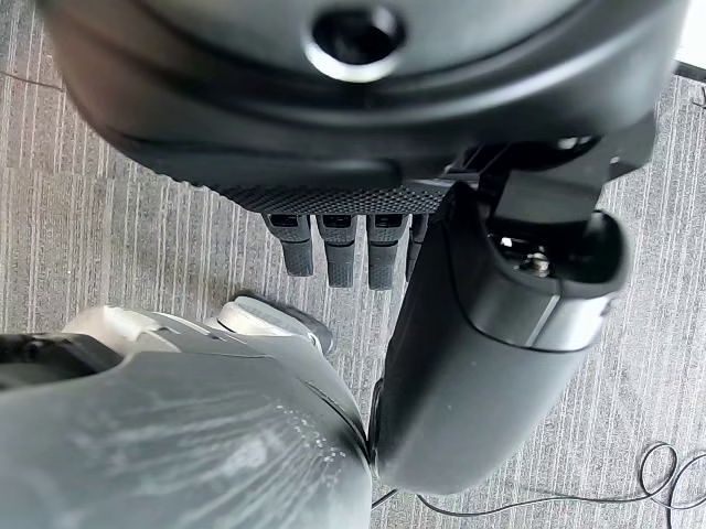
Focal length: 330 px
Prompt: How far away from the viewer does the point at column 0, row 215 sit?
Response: 588 mm.

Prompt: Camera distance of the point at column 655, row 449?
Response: 659 mm.

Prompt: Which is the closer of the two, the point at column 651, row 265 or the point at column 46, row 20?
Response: The point at column 46, row 20.

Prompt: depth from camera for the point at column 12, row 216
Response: 589 mm.

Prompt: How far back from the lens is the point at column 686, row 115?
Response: 607 mm.

